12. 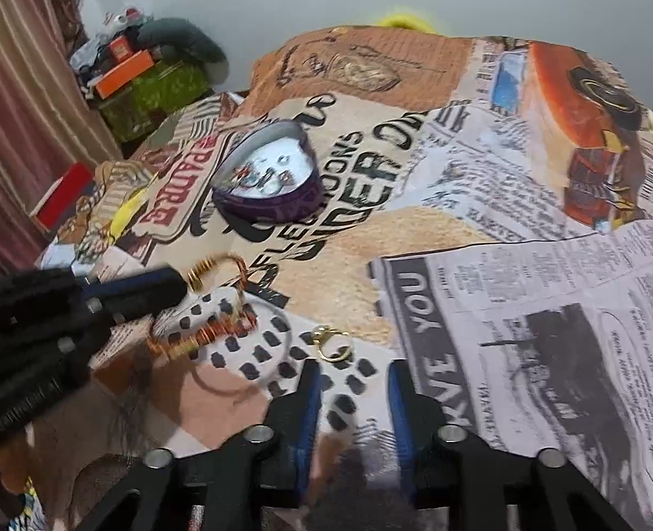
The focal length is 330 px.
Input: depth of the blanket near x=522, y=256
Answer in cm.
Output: 20.5 cm.
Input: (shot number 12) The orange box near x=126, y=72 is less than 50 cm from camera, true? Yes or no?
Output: No.
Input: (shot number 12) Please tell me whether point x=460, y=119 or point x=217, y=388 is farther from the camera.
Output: Point x=460, y=119.
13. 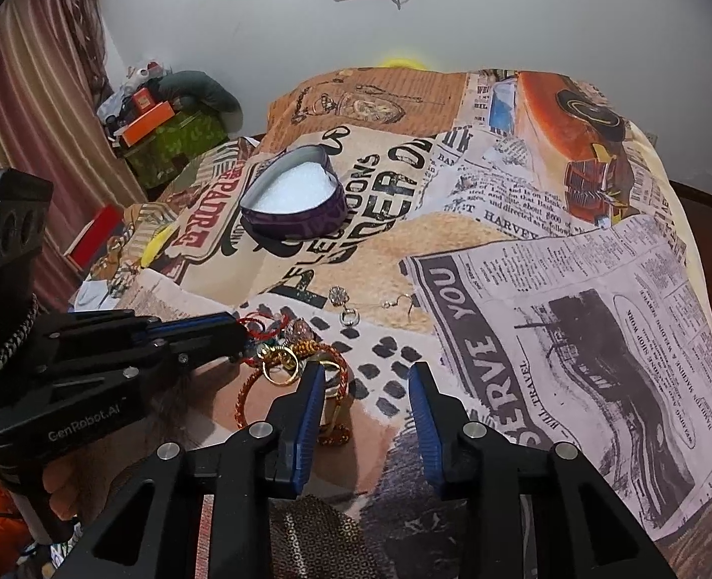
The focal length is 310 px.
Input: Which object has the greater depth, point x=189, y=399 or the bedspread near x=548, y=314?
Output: The bedspread near x=548, y=314.
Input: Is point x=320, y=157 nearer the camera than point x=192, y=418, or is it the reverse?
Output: Point x=192, y=418.
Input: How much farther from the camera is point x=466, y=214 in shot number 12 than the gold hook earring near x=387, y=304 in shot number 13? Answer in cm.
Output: 4.4 cm.
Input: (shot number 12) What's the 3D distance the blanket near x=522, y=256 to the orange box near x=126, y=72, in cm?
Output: 162.6 cm.
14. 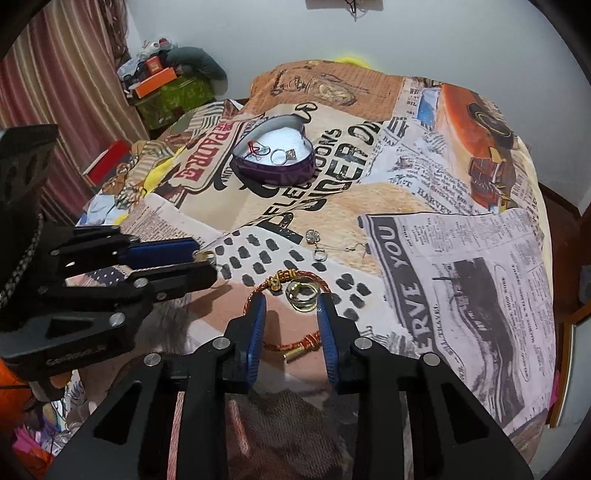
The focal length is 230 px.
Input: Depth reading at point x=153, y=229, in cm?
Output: 22.5 cm.
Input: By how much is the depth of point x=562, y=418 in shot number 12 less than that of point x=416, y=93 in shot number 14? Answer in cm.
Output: 34.5 cm.
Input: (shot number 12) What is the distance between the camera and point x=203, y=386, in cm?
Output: 15.8 cm.
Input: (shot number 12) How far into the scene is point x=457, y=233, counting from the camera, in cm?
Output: 21.0 cm.
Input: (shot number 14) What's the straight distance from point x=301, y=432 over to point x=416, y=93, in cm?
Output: 74.4 cm.
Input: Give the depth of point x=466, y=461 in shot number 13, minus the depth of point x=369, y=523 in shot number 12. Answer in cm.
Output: -3.1 cm.
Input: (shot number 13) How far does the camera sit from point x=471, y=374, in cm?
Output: 13.6 cm.
